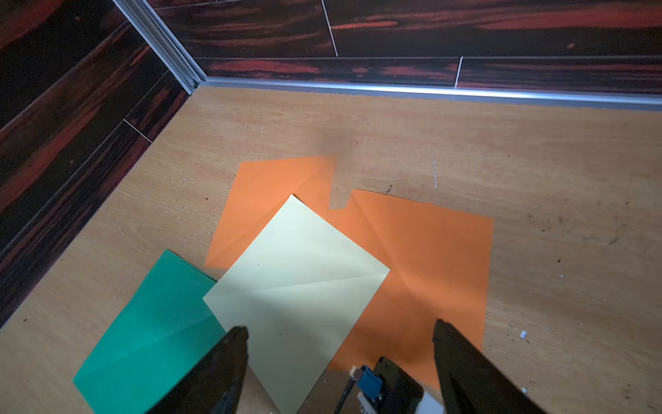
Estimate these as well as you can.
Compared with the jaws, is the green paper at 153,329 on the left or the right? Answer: Left for the green paper at 153,329.
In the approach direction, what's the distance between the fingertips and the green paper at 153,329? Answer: 0.157 meters from the fingertips.
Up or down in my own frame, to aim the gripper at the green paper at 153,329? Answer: It's down.
